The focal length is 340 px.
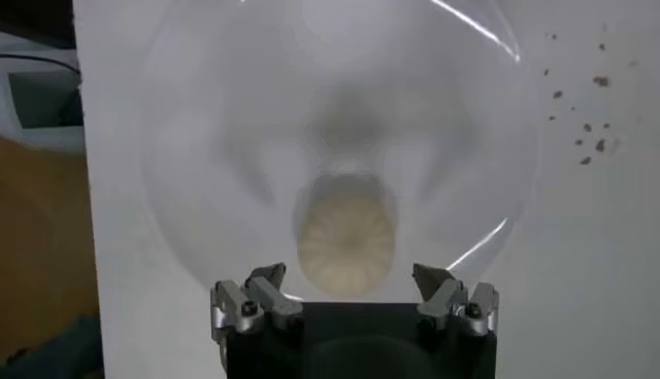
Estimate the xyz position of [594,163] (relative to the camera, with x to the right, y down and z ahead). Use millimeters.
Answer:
(234, -25, 301)

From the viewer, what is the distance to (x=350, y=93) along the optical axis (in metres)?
0.28

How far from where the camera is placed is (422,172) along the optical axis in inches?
11.44

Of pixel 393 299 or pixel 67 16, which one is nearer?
pixel 393 299

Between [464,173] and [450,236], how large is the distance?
0.06 m

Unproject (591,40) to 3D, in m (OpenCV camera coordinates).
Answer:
(0.226, -0.132, 0.293)

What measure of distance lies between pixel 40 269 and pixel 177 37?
113.2 cm

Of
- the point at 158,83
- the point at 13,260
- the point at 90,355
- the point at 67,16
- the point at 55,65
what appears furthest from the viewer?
the point at 13,260

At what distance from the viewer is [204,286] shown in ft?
0.94

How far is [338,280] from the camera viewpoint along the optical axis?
290 mm

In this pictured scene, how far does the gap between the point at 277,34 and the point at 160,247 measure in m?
0.20

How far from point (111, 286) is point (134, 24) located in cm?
22.1

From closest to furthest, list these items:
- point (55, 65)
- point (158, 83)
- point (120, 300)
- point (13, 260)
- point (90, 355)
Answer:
point (158, 83) → point (120, 300) → point (55, 65) → point (90, 355) → point (13, 260)

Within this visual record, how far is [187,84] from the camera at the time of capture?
0.27 metres

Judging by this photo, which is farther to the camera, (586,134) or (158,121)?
(586,134)

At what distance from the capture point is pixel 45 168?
99.3cm

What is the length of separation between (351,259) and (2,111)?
0.93 meters

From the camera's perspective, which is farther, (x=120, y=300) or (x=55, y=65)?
(x=55, y=65)

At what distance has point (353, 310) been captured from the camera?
0.16 m

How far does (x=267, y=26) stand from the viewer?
271 millimetres

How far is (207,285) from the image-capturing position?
0.29m

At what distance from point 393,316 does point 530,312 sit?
22.0 centimetres

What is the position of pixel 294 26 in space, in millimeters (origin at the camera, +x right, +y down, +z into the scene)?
(-32, -134, 274)
